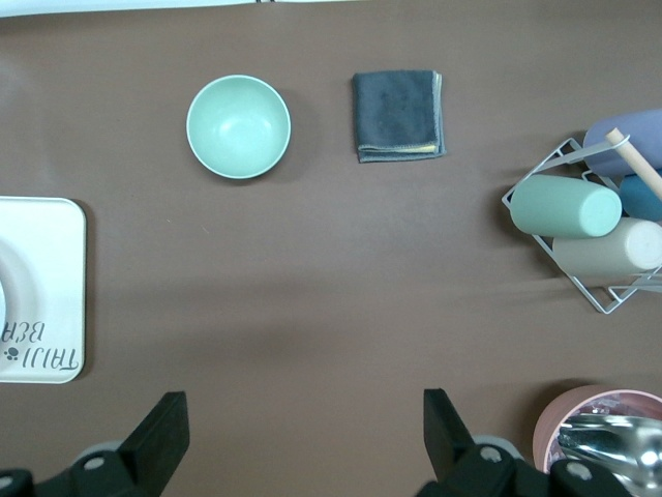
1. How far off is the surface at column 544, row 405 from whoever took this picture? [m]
Looks like 0.582 m.
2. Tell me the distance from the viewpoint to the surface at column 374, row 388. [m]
Approximately 0.581 m.
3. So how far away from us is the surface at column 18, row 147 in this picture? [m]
0.570 m.
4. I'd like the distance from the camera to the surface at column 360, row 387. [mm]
It's 581 mm away.
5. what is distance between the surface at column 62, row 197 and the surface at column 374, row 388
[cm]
It comes to 52.9 cm.
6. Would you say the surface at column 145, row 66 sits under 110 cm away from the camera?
Yes
